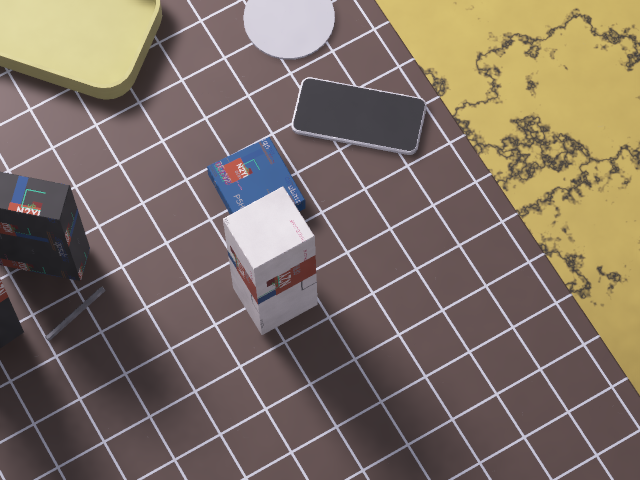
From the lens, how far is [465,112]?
10.863 ft

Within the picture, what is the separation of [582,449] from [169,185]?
540 millimetres

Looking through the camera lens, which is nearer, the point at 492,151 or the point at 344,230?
the point at 344,230

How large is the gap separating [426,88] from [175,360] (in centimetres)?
42.5

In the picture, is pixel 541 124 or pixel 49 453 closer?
pixel 49 453

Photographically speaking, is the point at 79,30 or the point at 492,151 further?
the point at 492,151

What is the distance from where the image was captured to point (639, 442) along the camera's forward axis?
7.215ft

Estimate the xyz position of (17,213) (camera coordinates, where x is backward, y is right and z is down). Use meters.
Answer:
(-2.118, -0.308, -0.027)

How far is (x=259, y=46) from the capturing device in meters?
2.374

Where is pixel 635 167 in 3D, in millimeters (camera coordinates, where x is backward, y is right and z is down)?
(-3272, 497, -114)

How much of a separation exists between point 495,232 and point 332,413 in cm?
27.4

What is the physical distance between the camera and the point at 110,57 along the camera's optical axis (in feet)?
7.782

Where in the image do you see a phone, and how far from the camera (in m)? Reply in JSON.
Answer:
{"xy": [359, 116], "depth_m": 2.335}

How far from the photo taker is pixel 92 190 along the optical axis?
7.594 ft

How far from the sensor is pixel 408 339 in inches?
88.39

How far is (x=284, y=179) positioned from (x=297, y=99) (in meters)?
0.109

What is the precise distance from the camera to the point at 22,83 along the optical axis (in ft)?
7.758

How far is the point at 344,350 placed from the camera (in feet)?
7.354
